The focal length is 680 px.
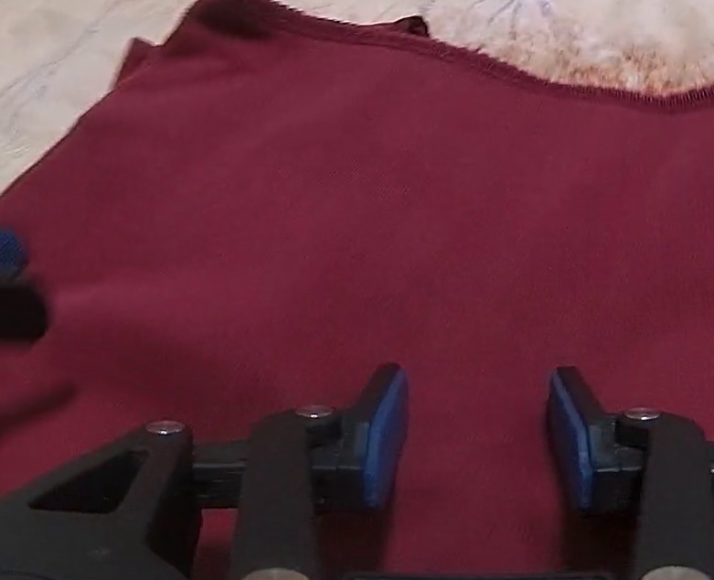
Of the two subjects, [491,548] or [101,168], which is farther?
[101,168]

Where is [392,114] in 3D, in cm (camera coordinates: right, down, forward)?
(1.2, -6.2, 23.6)

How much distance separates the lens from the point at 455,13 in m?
0.301

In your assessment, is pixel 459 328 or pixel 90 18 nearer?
pixel 459 328

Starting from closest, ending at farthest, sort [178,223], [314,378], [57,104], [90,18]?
[314,378]
[178,223]
[57,104]
[90,18]

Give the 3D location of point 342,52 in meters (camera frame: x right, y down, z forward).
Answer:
(-0.008, -0.100, 0.280)

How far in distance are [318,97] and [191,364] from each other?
12.8 centimetres

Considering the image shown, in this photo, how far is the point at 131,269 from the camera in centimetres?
20.8

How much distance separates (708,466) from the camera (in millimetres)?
77

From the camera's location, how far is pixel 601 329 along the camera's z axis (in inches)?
5.92

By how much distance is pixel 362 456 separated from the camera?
9.9 centimetres

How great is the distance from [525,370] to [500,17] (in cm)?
20.2

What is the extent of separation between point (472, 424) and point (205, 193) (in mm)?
130

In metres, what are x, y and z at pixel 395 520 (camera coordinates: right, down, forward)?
(0.006, 0.044, 0.124)

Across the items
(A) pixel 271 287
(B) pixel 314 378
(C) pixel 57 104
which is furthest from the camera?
(C) pixel 57 104

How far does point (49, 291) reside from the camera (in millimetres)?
211

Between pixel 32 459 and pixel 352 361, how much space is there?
0.082 metres

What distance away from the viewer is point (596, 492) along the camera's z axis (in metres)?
0.093

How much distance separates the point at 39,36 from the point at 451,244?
0.369 m

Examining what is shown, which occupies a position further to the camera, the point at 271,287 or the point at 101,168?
the point at 101,168

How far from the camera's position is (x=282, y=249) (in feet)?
0.643

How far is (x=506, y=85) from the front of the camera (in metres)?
0.237

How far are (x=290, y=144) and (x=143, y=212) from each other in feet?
0.188
